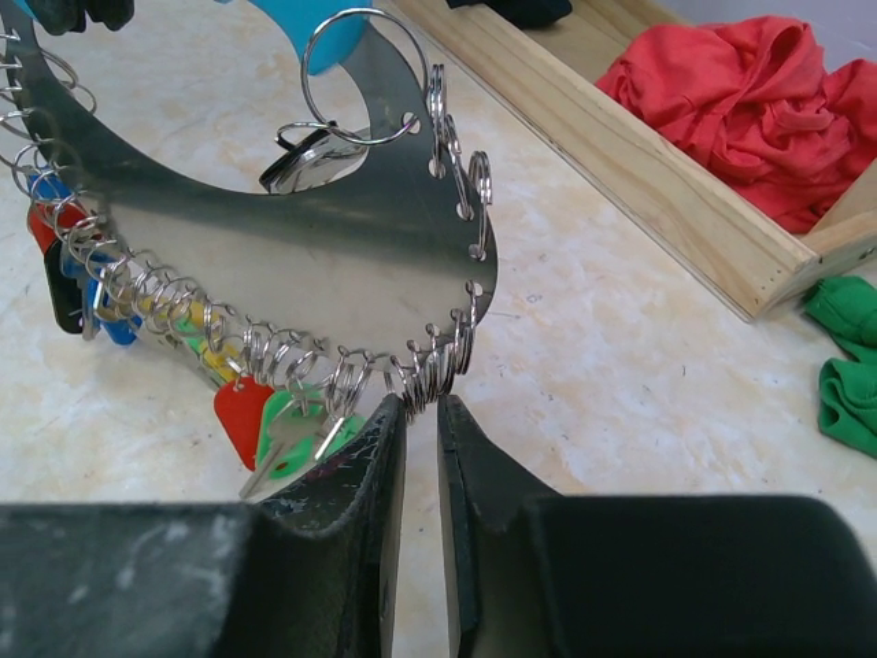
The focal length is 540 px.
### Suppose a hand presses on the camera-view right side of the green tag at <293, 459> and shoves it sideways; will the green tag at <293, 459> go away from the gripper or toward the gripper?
away from the gripper

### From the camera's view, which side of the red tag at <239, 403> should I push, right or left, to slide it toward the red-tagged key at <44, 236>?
right

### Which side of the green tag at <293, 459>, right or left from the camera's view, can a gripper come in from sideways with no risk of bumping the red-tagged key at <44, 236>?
right

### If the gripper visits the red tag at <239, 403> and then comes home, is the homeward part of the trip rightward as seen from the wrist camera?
yes

